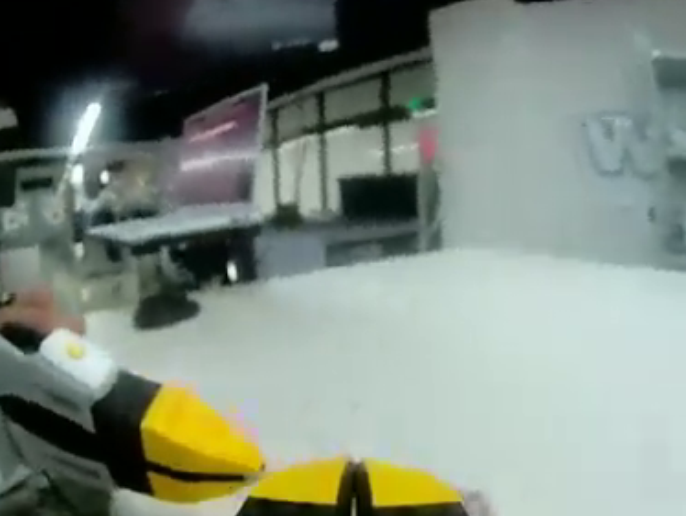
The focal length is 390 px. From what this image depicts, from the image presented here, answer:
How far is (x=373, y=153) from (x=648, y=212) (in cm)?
281.7

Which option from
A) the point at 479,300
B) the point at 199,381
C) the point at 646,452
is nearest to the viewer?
the point at 646,452

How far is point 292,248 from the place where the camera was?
252.6 cm

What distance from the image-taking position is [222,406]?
28.6 cm

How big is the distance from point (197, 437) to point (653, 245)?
9.131 ft

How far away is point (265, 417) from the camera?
0.271m

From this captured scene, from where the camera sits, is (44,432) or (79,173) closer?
(44,432)

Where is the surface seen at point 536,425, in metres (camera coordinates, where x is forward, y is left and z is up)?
(0.238, -0.141, -0.119)

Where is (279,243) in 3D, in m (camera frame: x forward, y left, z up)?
(2.593, 0.423, 0.100)

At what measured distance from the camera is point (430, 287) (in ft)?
2.320

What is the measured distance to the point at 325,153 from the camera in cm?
455.3

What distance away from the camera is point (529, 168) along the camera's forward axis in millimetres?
2521

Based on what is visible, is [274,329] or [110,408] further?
[274,329]

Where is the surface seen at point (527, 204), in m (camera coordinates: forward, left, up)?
(2.555, -1.316, 0.395)

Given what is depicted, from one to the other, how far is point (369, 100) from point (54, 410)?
14.253ft

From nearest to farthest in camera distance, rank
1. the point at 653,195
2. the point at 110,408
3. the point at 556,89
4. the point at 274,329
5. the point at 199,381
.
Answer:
the point at 110,408, the point at 199,381, the point at 274,329, the point at 653,195, the point at 556,89

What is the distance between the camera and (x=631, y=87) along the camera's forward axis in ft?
6.382

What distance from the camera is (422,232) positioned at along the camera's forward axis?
9.610ft

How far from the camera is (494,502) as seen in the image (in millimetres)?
167

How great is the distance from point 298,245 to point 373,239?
0.538 m

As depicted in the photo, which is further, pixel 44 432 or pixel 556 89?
pixel 556 89

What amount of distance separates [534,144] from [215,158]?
8.046 ft

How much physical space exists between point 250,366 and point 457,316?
294 millimetres
